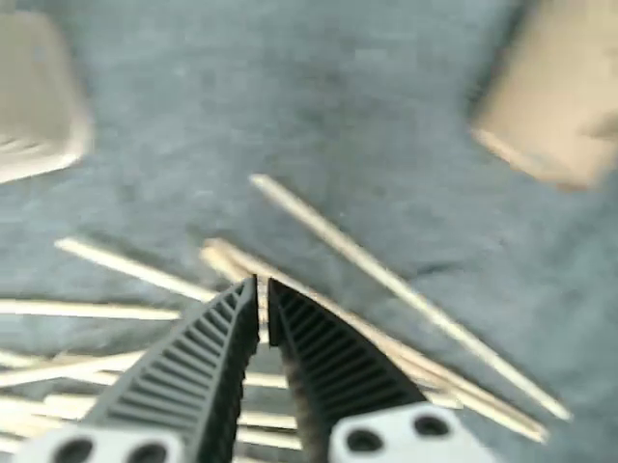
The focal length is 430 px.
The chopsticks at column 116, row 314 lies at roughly 22 cm from the camera.
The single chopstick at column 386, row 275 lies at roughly 22 cm from the camera.
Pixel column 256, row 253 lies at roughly 22 cm from the camera.
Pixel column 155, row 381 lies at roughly 9 cm from the camera.
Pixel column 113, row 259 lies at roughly 21 cm from the camera.
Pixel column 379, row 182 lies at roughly 22 cm from the camera.
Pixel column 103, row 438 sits 7 cm from the camera.
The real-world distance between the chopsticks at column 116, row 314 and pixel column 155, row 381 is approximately 14 cm.
